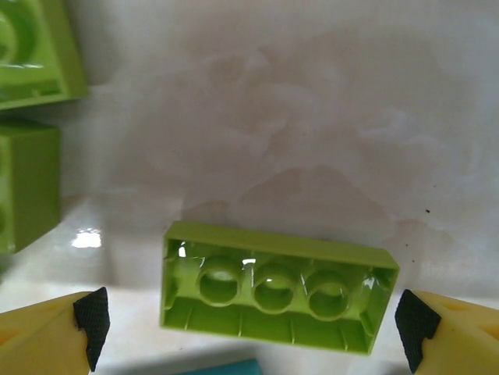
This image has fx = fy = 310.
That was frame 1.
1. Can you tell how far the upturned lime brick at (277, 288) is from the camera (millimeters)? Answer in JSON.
{"answer_mm": 94}
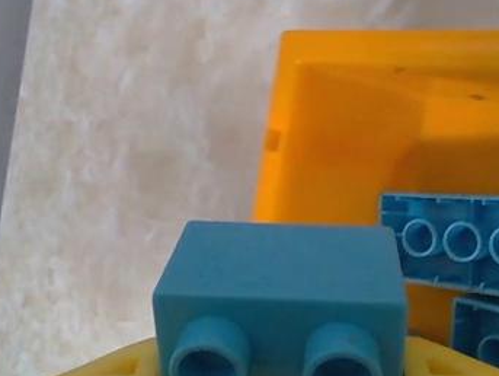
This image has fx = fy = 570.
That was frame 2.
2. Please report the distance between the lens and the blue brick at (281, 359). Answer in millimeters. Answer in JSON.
{"answer_mm": 75}
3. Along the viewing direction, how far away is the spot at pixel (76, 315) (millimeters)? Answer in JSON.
{"answer_mm": 419}
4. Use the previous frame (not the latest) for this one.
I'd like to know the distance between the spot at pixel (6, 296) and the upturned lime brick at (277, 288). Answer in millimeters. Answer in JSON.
{"answer_mm": 95}
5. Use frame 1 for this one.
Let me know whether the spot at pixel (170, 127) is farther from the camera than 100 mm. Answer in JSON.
{"answer": false}
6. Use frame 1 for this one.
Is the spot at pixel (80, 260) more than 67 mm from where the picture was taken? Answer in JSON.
{"answer": true}
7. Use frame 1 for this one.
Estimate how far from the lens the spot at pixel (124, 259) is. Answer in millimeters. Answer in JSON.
{"answer_mm": 100}
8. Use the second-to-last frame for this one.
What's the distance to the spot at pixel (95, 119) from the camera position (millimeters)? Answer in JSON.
{"answer_mm": 86}
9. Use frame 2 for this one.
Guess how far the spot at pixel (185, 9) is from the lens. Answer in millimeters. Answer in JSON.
{"answer_mm": 343}
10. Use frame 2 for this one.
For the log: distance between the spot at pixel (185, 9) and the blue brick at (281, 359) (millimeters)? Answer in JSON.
{"answer_mm": 301}
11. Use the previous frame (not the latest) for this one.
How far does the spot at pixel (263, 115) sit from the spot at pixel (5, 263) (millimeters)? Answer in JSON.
{"answer_mm": 99}
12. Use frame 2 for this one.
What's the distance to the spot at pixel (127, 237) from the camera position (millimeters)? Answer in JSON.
{"answer_mm": 377}
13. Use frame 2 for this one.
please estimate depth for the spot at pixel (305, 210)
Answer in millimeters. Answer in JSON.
{"answer_mm": 182}
